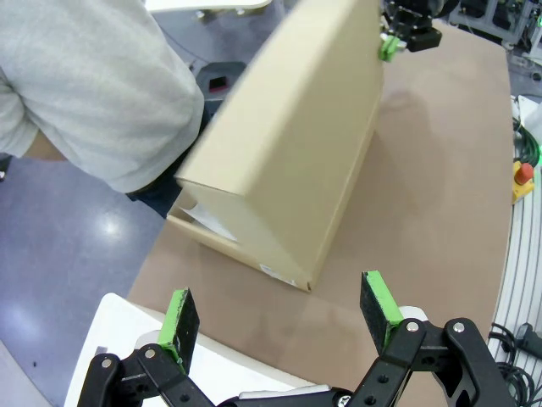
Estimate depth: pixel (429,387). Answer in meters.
Depth: 0.369 m.
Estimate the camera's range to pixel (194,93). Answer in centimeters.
Estimated at 67.3 cm.
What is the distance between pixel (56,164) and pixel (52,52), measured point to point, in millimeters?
About 2140 mm.
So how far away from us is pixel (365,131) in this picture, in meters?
0.442 m, roughly.
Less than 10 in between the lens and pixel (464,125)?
nope
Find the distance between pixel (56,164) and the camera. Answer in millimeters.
That's 2002 mm.
